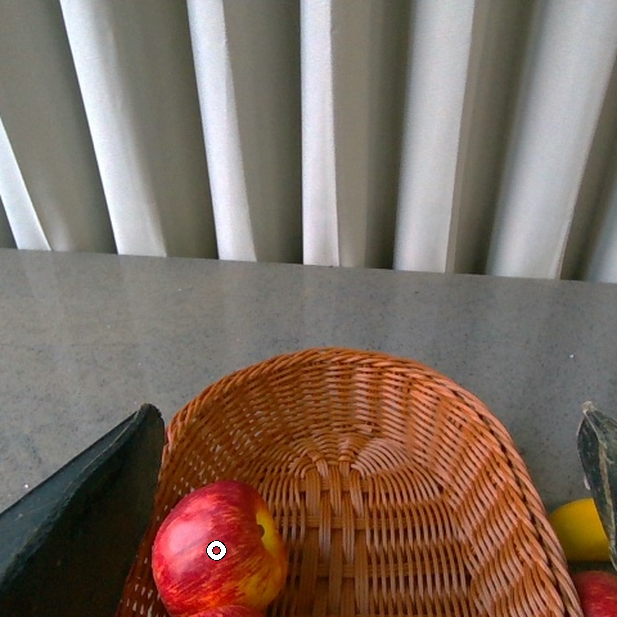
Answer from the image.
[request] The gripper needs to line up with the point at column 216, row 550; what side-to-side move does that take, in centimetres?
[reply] Left by 5.9 cm
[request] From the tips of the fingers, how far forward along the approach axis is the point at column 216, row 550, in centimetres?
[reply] 8.0 cm
